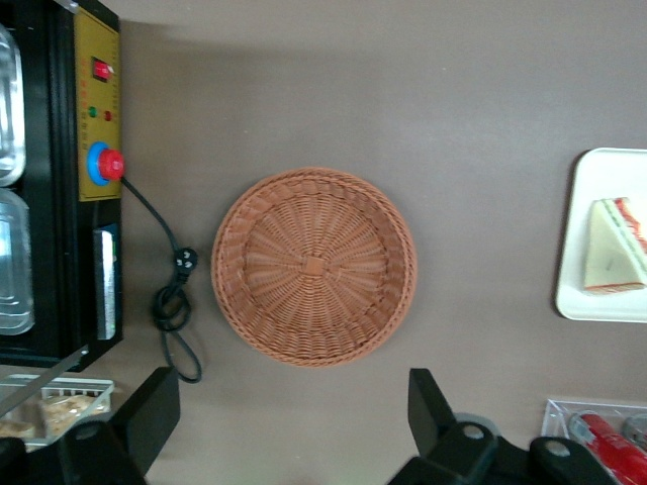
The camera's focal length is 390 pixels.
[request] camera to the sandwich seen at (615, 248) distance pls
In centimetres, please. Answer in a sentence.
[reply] Looking through the camera, the sandwich seen at (615, 248) is about 54.8 cm away.
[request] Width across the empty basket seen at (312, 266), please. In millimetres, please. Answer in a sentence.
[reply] The physical width of the empty basket seen at (312, 266) comes out to 291 mm.
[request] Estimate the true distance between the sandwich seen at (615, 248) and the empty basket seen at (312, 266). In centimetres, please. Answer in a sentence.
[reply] From the sandwich seen at (615, 248) to the empty basket seen at (312, 266) it is 43.1 cm.
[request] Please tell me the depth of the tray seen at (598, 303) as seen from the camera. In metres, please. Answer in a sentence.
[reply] The distance between the lens and the tray seen at (598, 303) is 0.617 m.
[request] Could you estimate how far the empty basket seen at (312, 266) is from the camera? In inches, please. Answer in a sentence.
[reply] Along the camera's viewing axis, the empty basket seen at (312, 266) is 23.5 in out.
